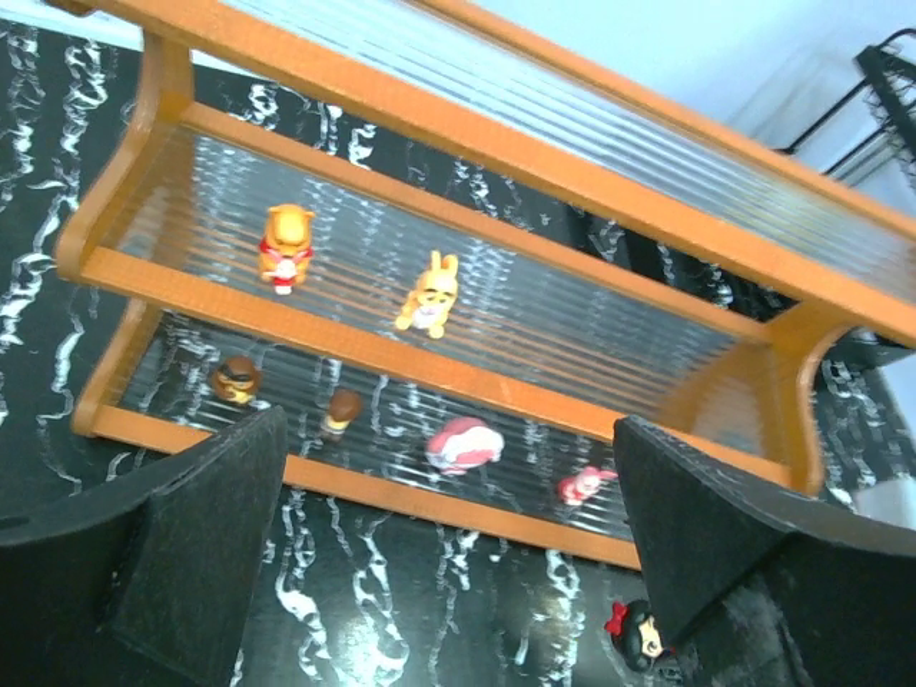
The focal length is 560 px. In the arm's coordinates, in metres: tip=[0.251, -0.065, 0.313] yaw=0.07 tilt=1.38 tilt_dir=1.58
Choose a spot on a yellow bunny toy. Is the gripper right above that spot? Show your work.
Yellow bunny toy: pixel (427, 304)
Spot straight below the gripper: (311, 567)
Offset right in the picture ~ 0.026 m
Offset up in the picture ~ 0.120 m
Picture right, in the arm's axes = (cos(yaw), sin(yaw)) = (cos(0.07), sin(0.07)) = (0.998, 0.070)
Picture up, in the arm's axes = (-sin(yaw), cos(yaw)) = (-0.070, 0.998)
Move = offset right * picture right + offset up * picture up = 0.026 * (0.998, 0.070) + 0.120 * (-0.070, 0.998) = (0.018, 0.122) m
Goal = tip + move = (0.251, -0.065) + (0.018, 0.122) = (0.269, 0.057) m
Length of the move = sqrt(0.018**2 + 0.122**2) = 0.123 m
Lined up (within 0.02 m)? 0.123 >= 0.02, so no
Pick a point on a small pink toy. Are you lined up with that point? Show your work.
Small pink toy: pixel (577, 487)
Spot straight below the gripper: (311, 567)
Offset right in the picture ~ 0.201 m
Offset up in the picture ~ 0.069 m
Picture right, in the arm's axes = (cos(yaw), sin(yaw)) = (cos(0.07), sin(0.07)) = (0.998, 0.070)
Picture up, in the arm's axes = (-sin(yaw), cos(yaw)) = (-0.070, 0.998)
Move = offset right * picture right + offset up * picture up = 0.201 * (0.998, 0.070) + 0.069 * (-0.070, 0.998) = (0.196, 0.083) m
Goal = tip + move = (0.251, -0.065) + (0.196, 0.083) = (0.447, 0.018) m
Length of the move = sqrt(0.196**2 + 0.083**2) = 0.213 m
Lined up (within 0.02 m)? 0.213 >= 0.02, so no
